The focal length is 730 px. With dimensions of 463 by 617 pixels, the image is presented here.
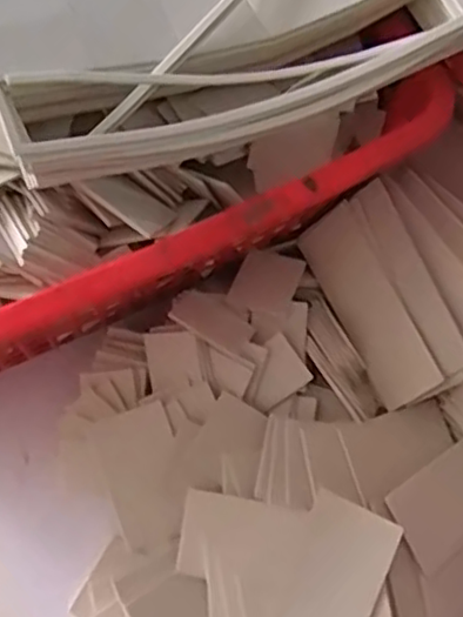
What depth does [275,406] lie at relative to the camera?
503 millimetres

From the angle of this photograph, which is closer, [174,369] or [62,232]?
[62,232]

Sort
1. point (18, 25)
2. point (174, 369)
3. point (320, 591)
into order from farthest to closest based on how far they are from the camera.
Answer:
point (174, 369)
point (320, 591)
point (18, 25)

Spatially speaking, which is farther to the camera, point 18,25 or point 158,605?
point 158,605

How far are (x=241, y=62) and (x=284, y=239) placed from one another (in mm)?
152

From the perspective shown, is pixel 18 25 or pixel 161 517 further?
pixel 161 517

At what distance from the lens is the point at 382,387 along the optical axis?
0.51m

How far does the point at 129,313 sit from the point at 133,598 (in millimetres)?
194

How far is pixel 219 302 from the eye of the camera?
0.51 m

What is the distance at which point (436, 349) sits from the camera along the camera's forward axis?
486mm

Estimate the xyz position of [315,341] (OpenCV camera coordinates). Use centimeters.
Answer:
(5.8, 2.2, 50.5)

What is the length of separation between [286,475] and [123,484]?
0.354ft

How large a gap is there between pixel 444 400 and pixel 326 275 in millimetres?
120

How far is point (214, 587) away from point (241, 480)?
66mm

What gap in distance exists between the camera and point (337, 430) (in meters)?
0.48

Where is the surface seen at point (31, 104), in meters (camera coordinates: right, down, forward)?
(-0.108, -0.111, 0.383)

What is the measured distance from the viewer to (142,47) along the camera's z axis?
399 millimetres

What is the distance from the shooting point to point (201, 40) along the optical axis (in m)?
0.40

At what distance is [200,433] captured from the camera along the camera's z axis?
1.596 ft

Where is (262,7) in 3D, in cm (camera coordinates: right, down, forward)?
(1.9, -18.2, 42.7)

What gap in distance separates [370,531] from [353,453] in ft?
0.17

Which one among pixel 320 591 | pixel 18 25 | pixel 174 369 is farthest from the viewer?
pixel 174 369

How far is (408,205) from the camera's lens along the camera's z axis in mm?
494
